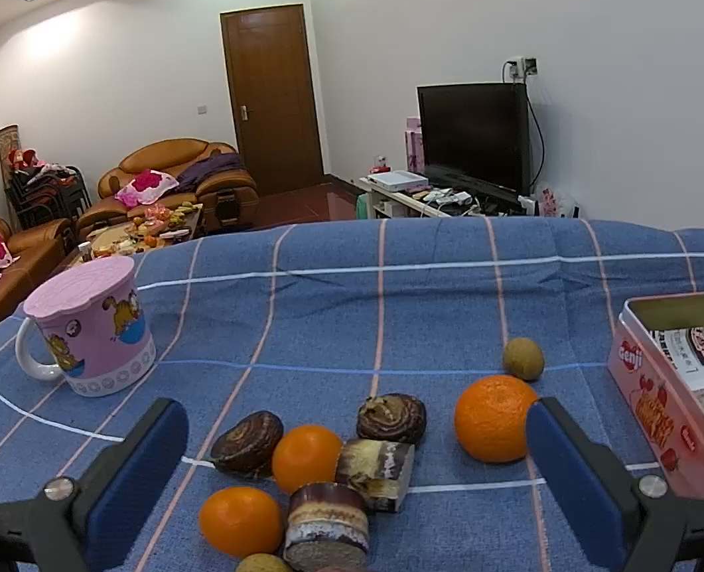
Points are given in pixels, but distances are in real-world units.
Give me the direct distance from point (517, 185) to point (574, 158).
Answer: 26 centimetres
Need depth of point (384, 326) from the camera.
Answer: 30 centimetres
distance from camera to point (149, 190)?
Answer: 300 centimetres
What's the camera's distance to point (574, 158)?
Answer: 131 centimetres
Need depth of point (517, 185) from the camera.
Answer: 148 centimetres
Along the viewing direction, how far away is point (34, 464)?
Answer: 19 centimetres
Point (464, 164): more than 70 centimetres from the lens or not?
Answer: Yes
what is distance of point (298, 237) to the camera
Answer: 35 centimetres
